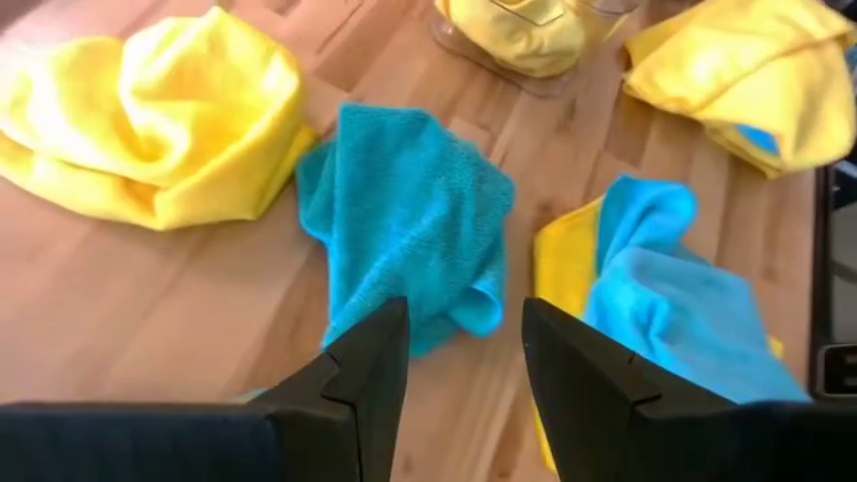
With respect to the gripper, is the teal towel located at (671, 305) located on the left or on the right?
Right.
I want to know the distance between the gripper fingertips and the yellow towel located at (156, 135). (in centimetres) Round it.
27 cm.
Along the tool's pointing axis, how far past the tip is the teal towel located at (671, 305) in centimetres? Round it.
16 cm.
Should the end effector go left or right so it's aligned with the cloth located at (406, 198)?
Left.
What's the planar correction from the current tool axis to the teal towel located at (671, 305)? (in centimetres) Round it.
15 cm right, then 8 cm down.
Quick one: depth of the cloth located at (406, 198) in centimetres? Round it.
30 cm.
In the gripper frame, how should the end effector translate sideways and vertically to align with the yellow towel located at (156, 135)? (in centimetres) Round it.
19 cm left, then 3 cm up.
